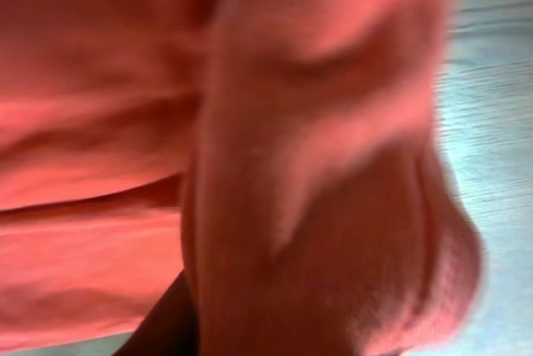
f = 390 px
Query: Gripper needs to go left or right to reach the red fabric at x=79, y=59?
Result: left
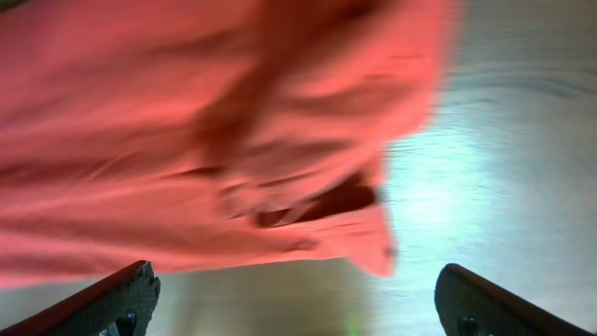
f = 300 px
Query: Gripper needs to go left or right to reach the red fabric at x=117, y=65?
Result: left
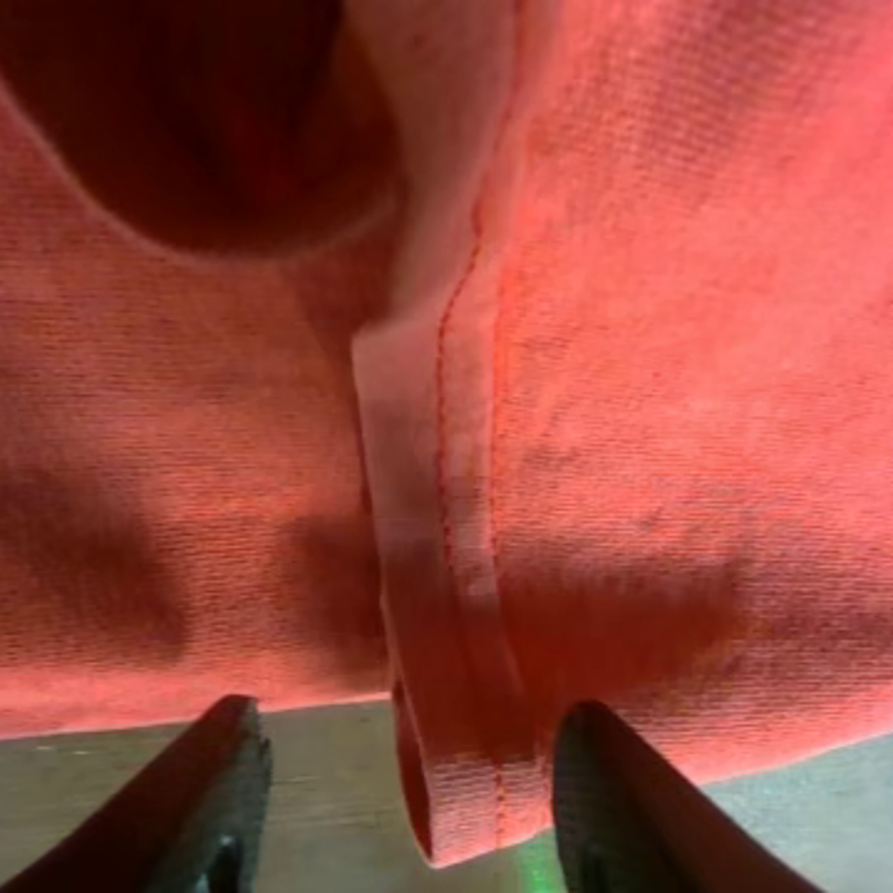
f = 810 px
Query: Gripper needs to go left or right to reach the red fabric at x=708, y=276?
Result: right
